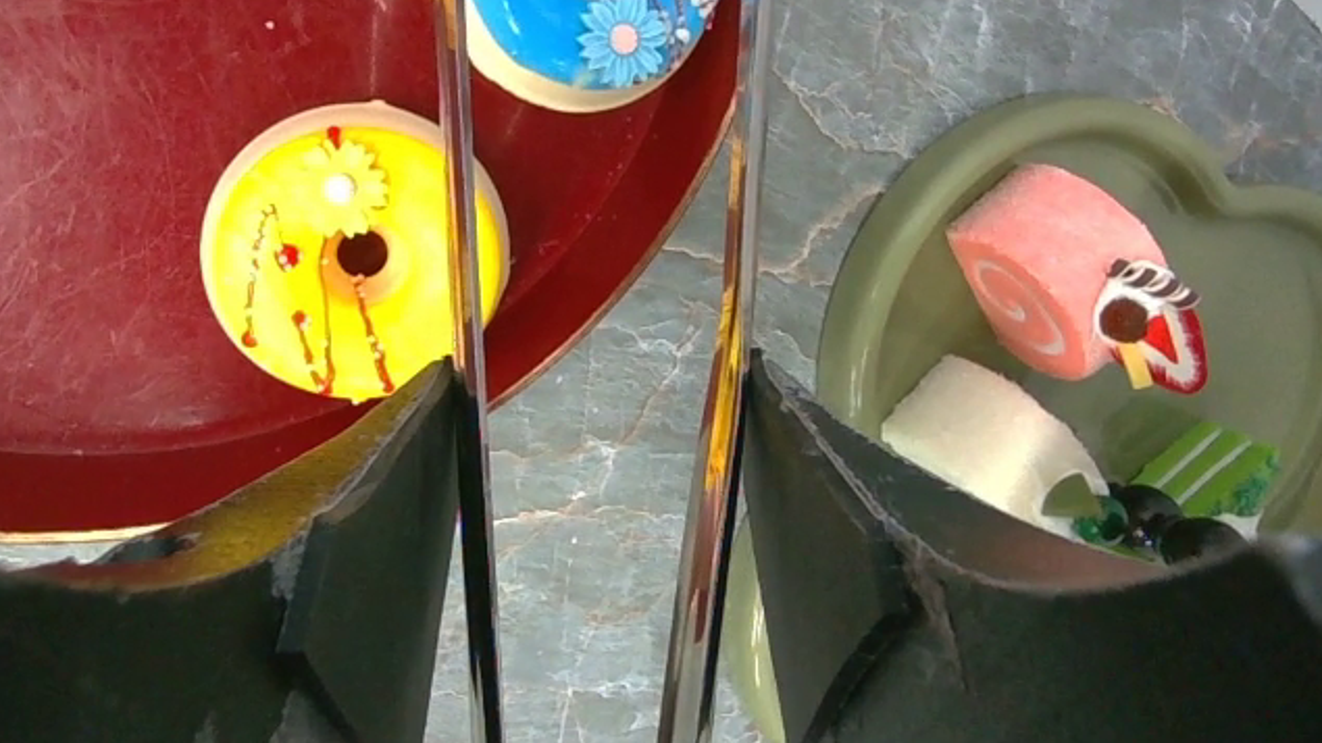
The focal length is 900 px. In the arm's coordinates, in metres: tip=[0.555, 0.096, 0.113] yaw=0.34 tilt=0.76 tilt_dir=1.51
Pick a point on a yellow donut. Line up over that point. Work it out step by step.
Yellow donut: pixel (325, 252)
Where the gripper would land: (478, 272)
Error right in the picture: about -0.038 m
Error up in the picture: about 0.011 m
Picture right, in the arm's axes = (cos(yaw), sin(yaw)) = (cos(0.34), sin(0.34)) = (0.943, 0.333)
Picture up, in the arm's axes = (-sin(yaw), cos(yaw)) = (-0.333, 0.943)
Move = error right * picture right + error up * picture up = -0.038 * (0.943, 0.333) + 0.011 * (-0.333, 0.943) = (-0.039, -0.002) m
Target = tip + move = (0.555, 0.096) + (-0.039, -0.002) = (0.516, 0.094) m
Distance to move = sqrt((-0.039)^2 + (-0.002)^2) = 0.039 m
Already lined up (within 0.02 m)? 0.039 >= 0.02, so no
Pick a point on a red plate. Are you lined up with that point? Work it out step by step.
Red plate: pixel (17, 63)
Where the gripper would land: (478, 272)
Error right in the picture: about -0.099 m
Error up in the picture: about 0.052 m
Picture right, in the arm's axes = (cos(yaw), sin(yaw)) = (cos(0.34), sin(0.34)) = (0.943, 0.333)
Picture up, in the arm's axes = (-sin(yaw), cos(yaw)) = (-0.333, 0.943)
Move = error right * picture right + error up * picture up = -0.099 * (0.943, 0.333) + 0.052 * (-0.333, 0.943) = (-0.111, 0.016) m
Target = tip + move = (0.555, 0.096) + (-0.111, 0.016) = (0.444, 0.112) m
Distance to move = sqrt((-0.111)^2 + 0.016^2) = 0.112 m
Lined up (within 0.02 m)? 0.112 >= 0.02, so no
